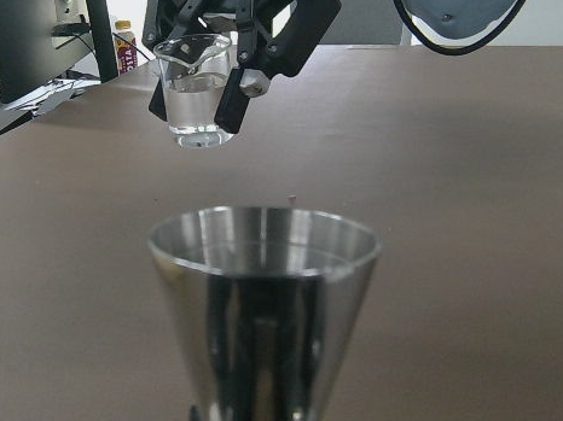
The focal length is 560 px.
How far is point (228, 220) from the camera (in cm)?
19.1
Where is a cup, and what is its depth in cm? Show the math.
Pixel: (193, 62)
Edges: (191, 35), (193, 147)
Size in pixels = √((193 - 191)² + (147 - 35)²) = 112 px
Real size ≈ 7.0 cm
Distance = focal length · real size / size in pixels = 560 · 7.0 / 112 = 35.0 cm
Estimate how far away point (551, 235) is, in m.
0.490
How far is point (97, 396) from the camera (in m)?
0.363
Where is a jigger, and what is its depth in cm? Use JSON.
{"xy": [263, 282], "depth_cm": 19.0}
